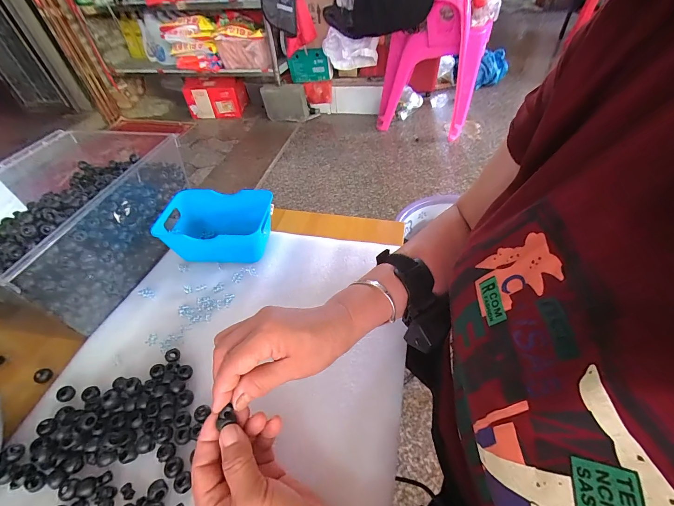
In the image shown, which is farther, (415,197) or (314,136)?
(314,136)

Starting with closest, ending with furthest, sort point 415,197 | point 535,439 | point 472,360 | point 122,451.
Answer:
point 535,439, point 472,360, point 122,451, point 415,197

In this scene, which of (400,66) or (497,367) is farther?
(400,66)

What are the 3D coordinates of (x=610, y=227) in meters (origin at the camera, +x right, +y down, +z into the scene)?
(0.132, -0.012, 0.150)

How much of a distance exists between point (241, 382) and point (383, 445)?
150 mm

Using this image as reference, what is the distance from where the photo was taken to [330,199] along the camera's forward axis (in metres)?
1.41

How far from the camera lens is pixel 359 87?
1.91 m

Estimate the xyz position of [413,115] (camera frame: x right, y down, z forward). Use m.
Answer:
(0.466, -0.840, 1.888)

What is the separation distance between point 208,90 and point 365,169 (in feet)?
4.46

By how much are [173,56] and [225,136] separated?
0.74 meters

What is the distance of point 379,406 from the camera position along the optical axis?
12.42 inches

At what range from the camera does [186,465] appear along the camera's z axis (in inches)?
11.07

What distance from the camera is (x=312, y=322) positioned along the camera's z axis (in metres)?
0.27

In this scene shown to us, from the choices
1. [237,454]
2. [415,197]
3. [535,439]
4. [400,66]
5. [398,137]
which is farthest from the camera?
[398,137]

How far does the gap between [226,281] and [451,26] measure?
5.187 feet

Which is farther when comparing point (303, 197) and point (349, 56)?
point (349, 56)

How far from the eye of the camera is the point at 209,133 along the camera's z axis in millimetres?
1970

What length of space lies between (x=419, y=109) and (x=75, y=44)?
2281 mm

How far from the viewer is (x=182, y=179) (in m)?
0.52

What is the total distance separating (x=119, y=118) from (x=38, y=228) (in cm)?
247.1

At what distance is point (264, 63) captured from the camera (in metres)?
1.96

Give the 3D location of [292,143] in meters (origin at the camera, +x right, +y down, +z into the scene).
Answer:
(-0.264, -0.650, 1.840)

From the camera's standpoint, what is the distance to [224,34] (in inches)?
74.74
